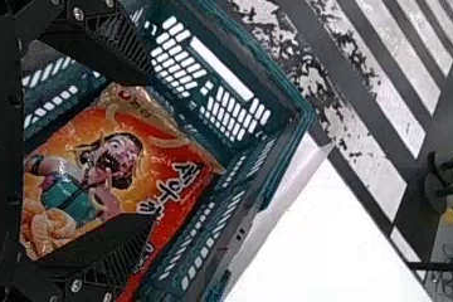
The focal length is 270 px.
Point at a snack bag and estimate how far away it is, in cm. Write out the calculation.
Location: (118, 164)
Endpoints: (45, 143), (172, 235)
Size in the image = sqrt((172 - 45)^2 + (235 - 143)^2) = 157 px
True size ≈ 15.0 cm
Depth = focal length * true size / size in the image = 270 * 15.0 / 157 = 25.8 cm
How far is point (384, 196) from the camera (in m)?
1.85
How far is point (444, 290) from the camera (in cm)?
191.1
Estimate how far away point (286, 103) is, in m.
0.28
